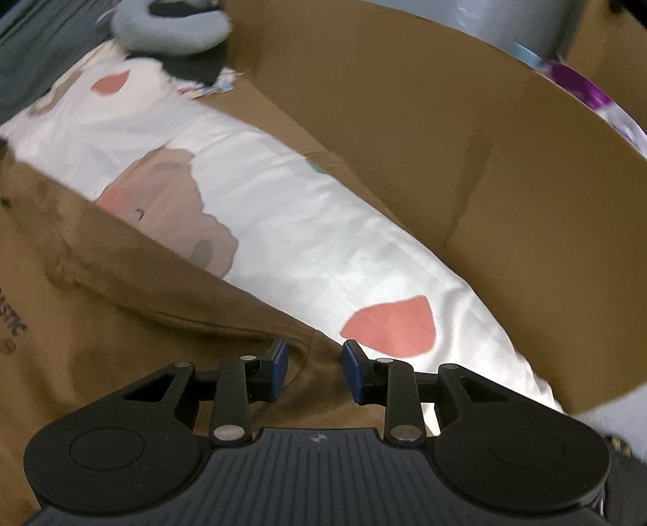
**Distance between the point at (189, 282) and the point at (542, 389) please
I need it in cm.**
Around 30.7 centimeters.

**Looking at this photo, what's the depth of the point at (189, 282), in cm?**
It's 20.1 centimeters away.

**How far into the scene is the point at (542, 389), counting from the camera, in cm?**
Its depth is about 19.7 centimeters.

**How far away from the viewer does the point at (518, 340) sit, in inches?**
Estimated at 9.2 inches.

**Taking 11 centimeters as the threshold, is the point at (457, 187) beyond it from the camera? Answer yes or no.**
yes

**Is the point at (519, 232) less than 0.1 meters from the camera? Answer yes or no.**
no

